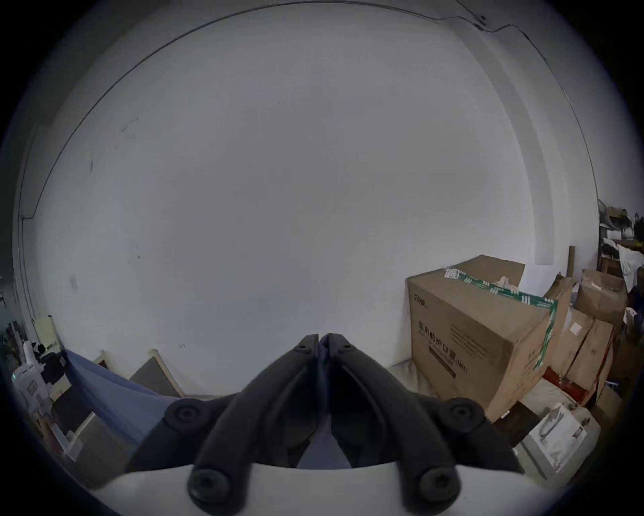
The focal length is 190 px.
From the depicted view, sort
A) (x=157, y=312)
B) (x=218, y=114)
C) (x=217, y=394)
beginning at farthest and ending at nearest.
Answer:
1. (x=217, y=394)
2. (x=157, y=312)
3. (x=218, y=114)

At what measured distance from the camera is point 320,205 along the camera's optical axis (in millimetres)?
757

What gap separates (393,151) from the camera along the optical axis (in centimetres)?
72.6

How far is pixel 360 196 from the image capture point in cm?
75.8

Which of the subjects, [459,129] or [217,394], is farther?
[217,394]

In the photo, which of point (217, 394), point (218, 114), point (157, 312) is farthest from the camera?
point (217, 394)

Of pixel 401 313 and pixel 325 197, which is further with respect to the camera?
pixel 401 313

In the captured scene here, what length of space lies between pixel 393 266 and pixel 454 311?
359mm

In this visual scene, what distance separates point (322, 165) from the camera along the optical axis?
728 millimetres

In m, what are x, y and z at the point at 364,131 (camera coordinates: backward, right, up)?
(-0.705, 0.186, 0.559)

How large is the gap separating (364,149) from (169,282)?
3.674ft

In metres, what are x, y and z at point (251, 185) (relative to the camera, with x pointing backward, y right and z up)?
(-0.723, -0.294, 0.302)

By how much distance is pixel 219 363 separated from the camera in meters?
0.840

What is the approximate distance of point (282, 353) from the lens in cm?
85.0

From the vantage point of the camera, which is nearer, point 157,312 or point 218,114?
point 218,114

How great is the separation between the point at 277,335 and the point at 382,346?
0.533m

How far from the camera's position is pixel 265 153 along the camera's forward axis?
70.2 centimetres

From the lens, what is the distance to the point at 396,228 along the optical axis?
790 millimetres

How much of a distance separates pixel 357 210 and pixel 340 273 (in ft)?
0.900

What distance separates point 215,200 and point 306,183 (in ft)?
1.314

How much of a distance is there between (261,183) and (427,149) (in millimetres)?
783

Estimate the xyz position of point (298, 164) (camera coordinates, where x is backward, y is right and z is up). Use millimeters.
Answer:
(-721, -98, 389)

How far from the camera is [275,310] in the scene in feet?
2.677
